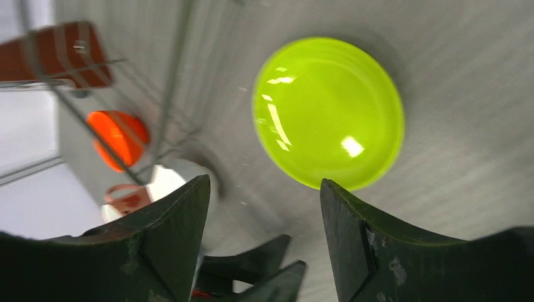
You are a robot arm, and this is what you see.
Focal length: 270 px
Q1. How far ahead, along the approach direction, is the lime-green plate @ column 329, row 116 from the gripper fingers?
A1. Looks like 115 mm.

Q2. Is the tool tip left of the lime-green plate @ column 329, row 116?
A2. Yes

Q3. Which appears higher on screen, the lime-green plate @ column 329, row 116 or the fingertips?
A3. The lime-green plate @ column 329, row 116 is higher in the photo.

